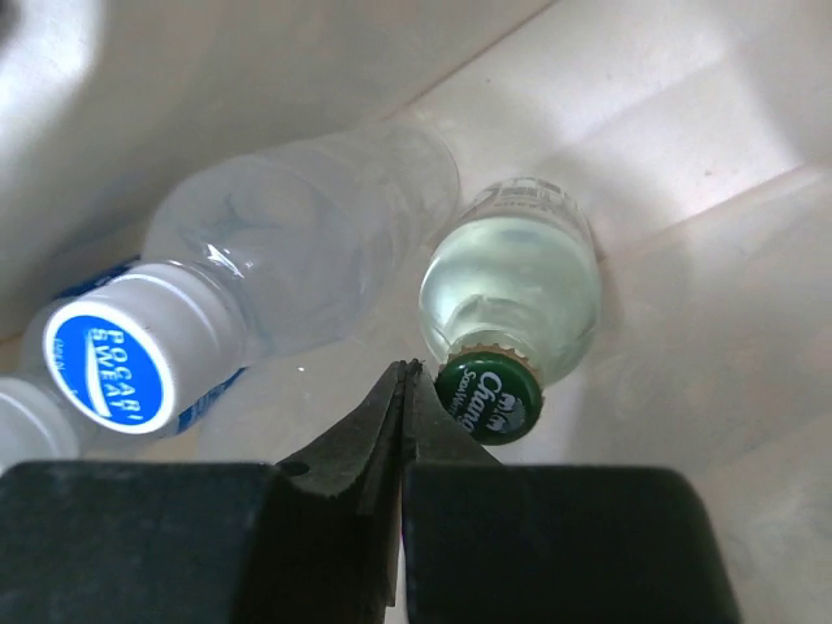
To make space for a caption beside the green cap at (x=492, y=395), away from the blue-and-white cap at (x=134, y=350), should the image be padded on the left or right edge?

Right.

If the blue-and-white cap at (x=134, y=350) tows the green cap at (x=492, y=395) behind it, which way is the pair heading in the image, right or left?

Left.

